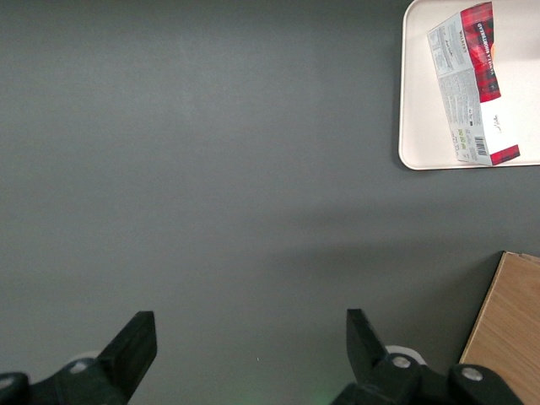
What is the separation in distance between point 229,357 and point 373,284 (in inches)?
12.31

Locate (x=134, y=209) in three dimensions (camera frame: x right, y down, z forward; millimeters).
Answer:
(-242, 5, 574)

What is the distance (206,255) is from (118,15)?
413mm

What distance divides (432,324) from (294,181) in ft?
1.27

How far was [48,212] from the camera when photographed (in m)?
0.57

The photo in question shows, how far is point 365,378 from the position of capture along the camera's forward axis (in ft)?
0.34

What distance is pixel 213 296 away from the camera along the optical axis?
2.001ft

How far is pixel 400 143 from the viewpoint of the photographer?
547 millimetres

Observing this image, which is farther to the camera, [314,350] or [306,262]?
[314,350]

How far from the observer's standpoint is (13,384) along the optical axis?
95 mm

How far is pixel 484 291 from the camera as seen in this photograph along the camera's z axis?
24.01 inches

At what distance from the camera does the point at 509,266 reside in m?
0.57

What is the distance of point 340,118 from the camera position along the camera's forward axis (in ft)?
1.77

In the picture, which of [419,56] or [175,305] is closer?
[419,56]

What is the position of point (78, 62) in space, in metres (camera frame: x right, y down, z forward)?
(-0.310, -0.231, 0.521)

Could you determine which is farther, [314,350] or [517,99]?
[314,350]

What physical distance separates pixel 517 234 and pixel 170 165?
2.060 feet

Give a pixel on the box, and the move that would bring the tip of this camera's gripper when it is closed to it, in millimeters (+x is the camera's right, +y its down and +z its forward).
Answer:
(472, 84), offset (286, -219, 280)
